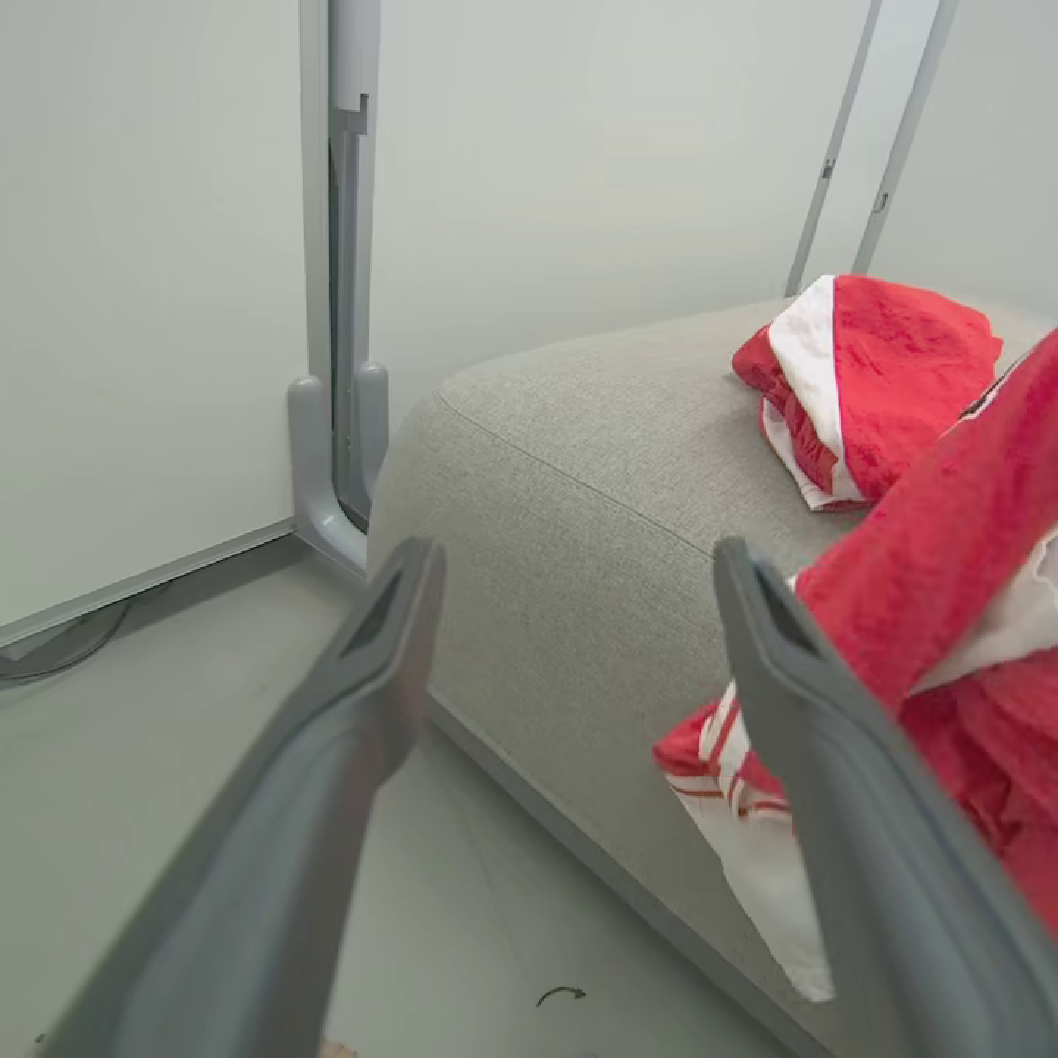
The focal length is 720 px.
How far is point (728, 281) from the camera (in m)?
1.327
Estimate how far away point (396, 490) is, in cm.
52.7
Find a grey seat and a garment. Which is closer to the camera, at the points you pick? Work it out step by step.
Grey seat: pixel (581, 465), depth ≈ 44.1 cm
Garment: pixel (869, 365), depth ≈ 39.1 cm
Comparison: 39.1 < 44.1
Answer: garment
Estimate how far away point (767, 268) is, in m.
1.440
